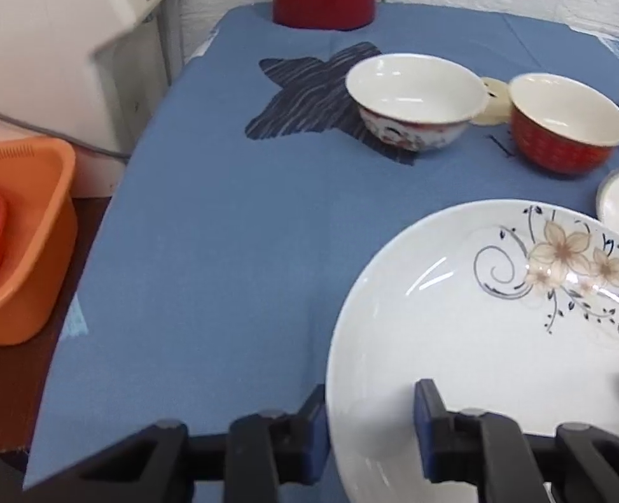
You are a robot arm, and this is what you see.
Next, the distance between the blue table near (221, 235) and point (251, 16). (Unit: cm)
40.9 cm
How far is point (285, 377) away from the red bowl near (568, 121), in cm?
33.1 cm
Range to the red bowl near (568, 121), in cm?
37.2 cm
